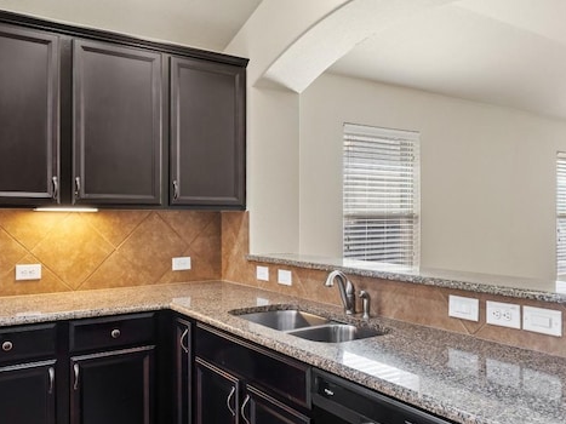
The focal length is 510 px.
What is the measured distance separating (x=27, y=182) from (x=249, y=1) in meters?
1.72

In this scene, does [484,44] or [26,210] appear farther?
[484,44]

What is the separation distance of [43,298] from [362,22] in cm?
238

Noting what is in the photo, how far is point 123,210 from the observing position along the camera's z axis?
3.08 m

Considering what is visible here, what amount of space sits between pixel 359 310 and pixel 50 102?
1.95m

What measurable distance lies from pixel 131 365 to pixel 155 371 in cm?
14

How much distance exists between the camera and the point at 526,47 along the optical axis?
4228 millimetres

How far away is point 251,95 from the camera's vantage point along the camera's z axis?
3357 mm

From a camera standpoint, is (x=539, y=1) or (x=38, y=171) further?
(x=539, y=1)

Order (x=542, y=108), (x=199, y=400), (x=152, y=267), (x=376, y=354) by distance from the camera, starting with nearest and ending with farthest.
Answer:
(x=376, y=354) → (x=199, y=400) → (x=152, y=267) → (x=542, y=108)

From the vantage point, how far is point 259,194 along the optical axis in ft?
11.0

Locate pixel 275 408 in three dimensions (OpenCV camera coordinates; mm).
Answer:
(-29, 765, 1957)

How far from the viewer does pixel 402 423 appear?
140cm

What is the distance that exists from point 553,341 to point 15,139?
8.49 feet

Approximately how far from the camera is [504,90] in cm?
501

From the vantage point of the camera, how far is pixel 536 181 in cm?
575

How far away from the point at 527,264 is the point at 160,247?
4191mm

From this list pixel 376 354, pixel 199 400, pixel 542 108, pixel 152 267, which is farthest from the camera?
pixel 542 108

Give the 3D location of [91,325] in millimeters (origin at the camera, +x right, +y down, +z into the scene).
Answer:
(-972, 575, 2535)

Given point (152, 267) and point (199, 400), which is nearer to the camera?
point (199, 400)

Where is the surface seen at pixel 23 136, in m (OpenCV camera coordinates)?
(-1.36, -0.40, 2.62)

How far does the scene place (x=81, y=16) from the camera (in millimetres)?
2966

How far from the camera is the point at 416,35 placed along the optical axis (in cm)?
379
